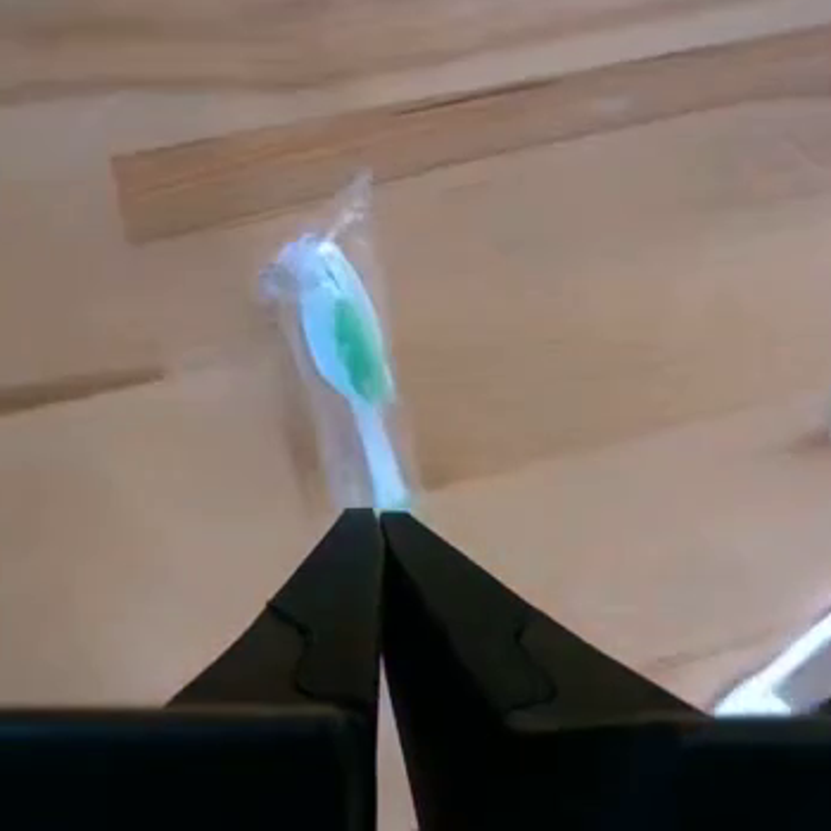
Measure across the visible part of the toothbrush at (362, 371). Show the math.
Real span ≈ 1.4 cm
Opposite edges: (329, 381), (388, 364)
Span in the image = √((388 − 329)² + (381 − 364)²) = 61 px
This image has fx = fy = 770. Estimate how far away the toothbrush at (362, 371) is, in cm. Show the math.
Depth = focal length × real span / span in the image = 770 × 1.4 / 61 = 17.7 cm
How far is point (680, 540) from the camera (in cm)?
26.4
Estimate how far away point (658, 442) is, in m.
0.234
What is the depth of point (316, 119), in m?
0.153
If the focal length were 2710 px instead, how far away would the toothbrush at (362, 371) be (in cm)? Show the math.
Depth = focal length × real span / span in the image = 2710 × 1.4 / 61 = 62.2 cm
